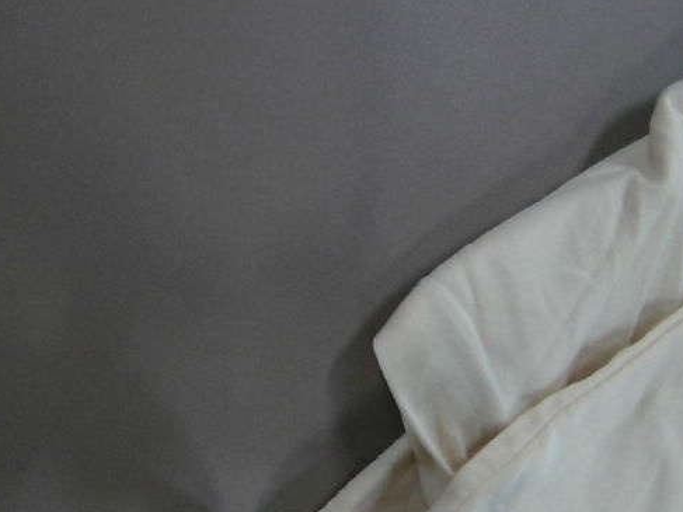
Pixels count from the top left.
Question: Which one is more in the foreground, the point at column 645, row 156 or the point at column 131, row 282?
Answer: The point at column 131, row 282.

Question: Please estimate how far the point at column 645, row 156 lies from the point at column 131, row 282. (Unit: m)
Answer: 0.145 meters.

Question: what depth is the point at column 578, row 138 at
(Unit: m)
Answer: 0.184 meters.

